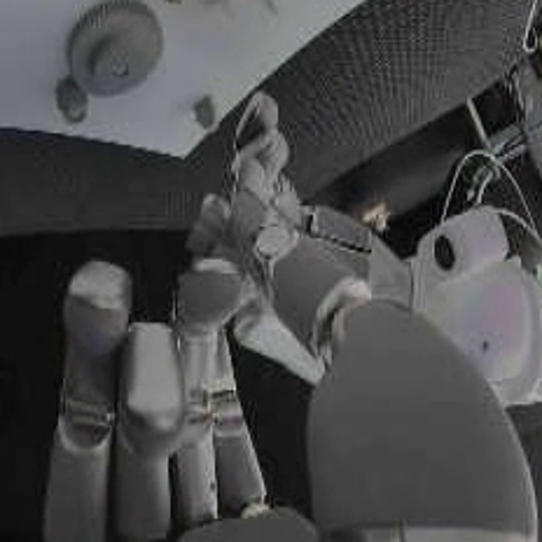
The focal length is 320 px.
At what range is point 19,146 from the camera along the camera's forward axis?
0.195 metres

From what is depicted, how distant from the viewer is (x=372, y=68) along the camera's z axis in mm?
347

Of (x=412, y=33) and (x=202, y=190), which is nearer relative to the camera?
(x=412, y=33)

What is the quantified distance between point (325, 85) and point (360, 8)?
10.3 centimetres

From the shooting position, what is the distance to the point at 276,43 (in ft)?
0.822

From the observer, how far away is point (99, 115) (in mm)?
221

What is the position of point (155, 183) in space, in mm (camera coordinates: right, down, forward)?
(-139, -88, 367)

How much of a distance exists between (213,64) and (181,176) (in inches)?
6.50

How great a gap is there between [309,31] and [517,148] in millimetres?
1278

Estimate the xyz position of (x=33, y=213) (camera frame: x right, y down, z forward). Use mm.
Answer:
(-243, -56, 272)

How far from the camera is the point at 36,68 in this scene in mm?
152

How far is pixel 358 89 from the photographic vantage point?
1.259 ft

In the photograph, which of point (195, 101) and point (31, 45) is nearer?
point (31, 45)

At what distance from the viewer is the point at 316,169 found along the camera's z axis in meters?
0.591

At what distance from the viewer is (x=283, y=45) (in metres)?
0.256

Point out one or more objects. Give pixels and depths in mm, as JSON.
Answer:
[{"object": "small round grey gear", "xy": [117, 50], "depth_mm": 162}]

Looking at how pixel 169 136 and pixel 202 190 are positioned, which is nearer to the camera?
pixel 169 136

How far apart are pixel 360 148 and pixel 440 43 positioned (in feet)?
0.846
